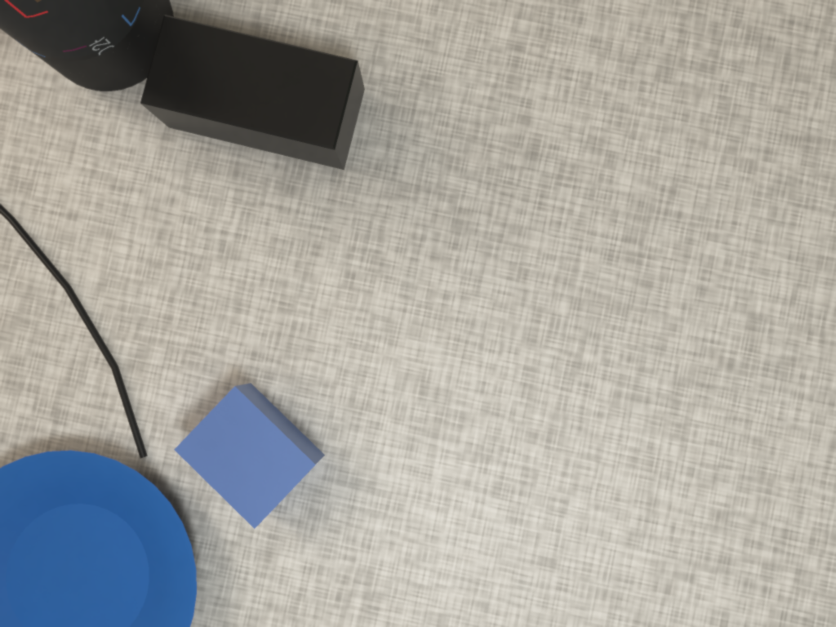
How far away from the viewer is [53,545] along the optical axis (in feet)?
1.189

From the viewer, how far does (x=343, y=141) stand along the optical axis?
352mm

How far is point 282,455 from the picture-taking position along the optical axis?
33.7 cm

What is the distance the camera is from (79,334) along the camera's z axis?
1.222 ft

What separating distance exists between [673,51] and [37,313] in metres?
0.386

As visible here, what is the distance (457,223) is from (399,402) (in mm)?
105

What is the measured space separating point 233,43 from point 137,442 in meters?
0.217

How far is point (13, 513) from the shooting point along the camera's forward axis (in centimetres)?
35.9

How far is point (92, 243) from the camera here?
375 millimetres

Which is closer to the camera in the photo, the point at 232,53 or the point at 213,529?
the point at 232,53

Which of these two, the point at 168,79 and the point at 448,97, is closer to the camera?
the point at 168,79

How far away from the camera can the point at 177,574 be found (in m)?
0.350

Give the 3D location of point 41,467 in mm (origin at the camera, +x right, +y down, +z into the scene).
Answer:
(-199, 81, 352)

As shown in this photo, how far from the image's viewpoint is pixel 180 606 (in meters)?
0.348

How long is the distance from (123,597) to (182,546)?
5.0 cm

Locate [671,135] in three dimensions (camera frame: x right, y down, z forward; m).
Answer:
(0.142, -0.099, 0.374)

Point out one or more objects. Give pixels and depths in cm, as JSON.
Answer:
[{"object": "block", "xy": [254, 91], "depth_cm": 33.7}]
